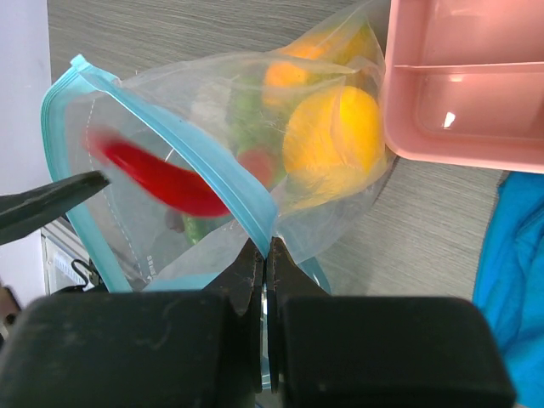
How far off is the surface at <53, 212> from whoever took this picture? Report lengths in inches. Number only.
5.6
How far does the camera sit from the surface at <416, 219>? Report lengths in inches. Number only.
12.9
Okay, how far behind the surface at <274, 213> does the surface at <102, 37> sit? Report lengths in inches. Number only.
14.7
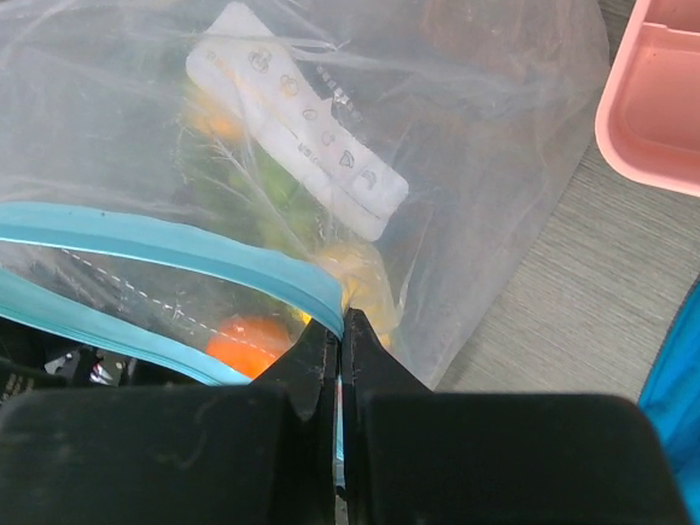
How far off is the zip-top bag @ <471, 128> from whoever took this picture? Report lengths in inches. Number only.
12.6
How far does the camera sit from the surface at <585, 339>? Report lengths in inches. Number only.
12.8
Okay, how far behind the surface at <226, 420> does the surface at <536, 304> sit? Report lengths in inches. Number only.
11.8
